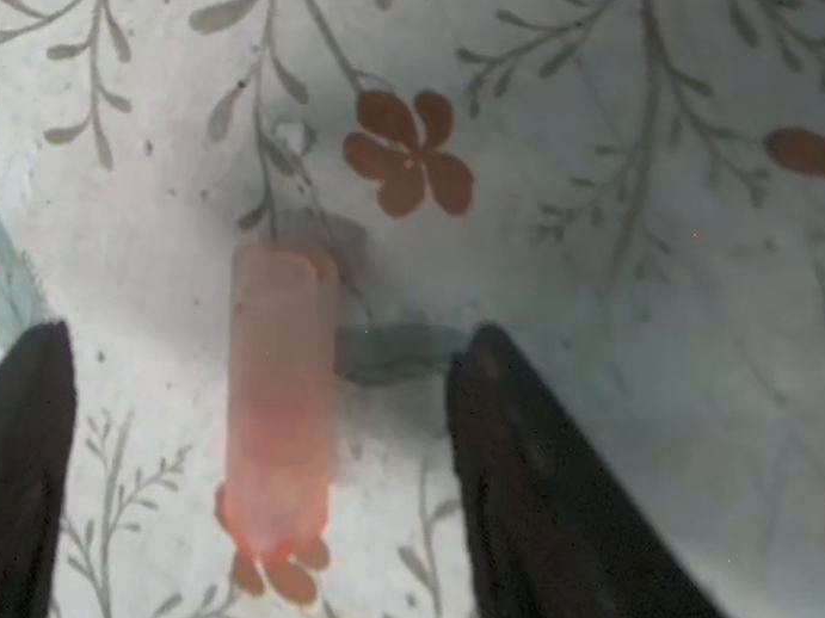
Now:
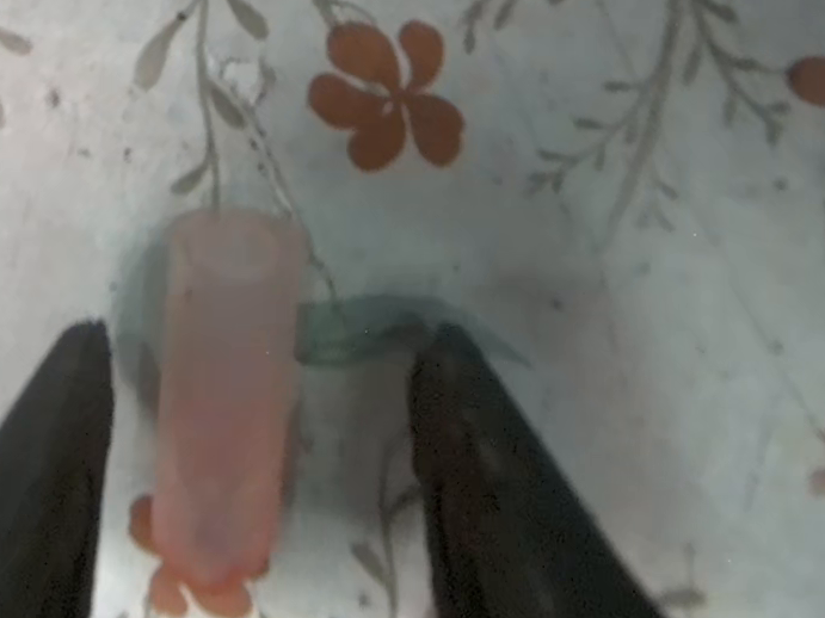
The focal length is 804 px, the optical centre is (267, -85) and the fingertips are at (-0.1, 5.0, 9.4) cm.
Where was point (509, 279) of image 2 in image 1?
[522, 317]
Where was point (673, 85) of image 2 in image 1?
[658, 150]
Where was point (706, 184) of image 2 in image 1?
[696, 241]
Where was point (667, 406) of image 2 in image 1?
[678, 448]
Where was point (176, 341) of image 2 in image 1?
[239, 349]
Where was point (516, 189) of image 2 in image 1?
[522, 237]
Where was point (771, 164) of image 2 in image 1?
[758, 225]
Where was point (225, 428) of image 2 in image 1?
[279, 427]
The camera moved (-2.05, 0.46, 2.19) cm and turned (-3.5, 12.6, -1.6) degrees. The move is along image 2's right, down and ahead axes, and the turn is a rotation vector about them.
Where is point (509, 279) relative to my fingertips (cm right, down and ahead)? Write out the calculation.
Match in image 1: (522, 317)
Lens distortion: small
Without the rotation = (522, 317) rotated by (3.5, -12.6, 1.6) degrees = (323, 246)
Shift in x = 323 - 509 = -186 px
Pixels from centre = 323 - 267 = 56 px
Depth = (focal length * move right - pixels from centre * move ahead) / shift = (804 * (-2.05) - 56 * 2.19) / (-186) = (-1648.2 - 122.64) / (-186) = -1770.84 / (-186) = 9.5 cm
Right of the camera: about 2.9 cm
Down from the camera: about 4.1 cm
From the fingertips = (right, down, depth) - fingertips = (2.9, 4.1, 9.5) - (-0.1, 5.0, 9.4) = (3.0, -0.9, 0.1) cm
Between the fingers? maybe
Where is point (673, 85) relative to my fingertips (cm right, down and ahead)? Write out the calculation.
Match in image 1: (658, 150)
Lens distortion: small
Without the rotation = (658, 150) rotated by (3.5, -12.6, 1.6) degrees = (448, 90)
Shift in x = 448 - 673 = -225 px
Pixels from centre = 448 - 267 = 181 px
Depth = (focal length * move right - pixels from centre * move ahead) / shift = (804 * (-2.05) - 181 * 2.19) / (-225) = (-1648.2 - 396.39) / (-225) = -2044.59 / (-225) = 9.1 cm
Right of the camera = (x - centre x) * depth / focal length = (673 - 267) * 9.1 / 804 = 4.6 cm
Down from the camera = (y - centre y) * depth / focal length = (85 - (-85)) * 9.1 / 804 = 1.9 cm
From the fingertips = (right, down, depth) - fingertips = (4.6, 1.9, 9.1) - (-0.1, 5.0, 9.4) = (4.7, -3.1, -0.3) cm
Between the fingers? no
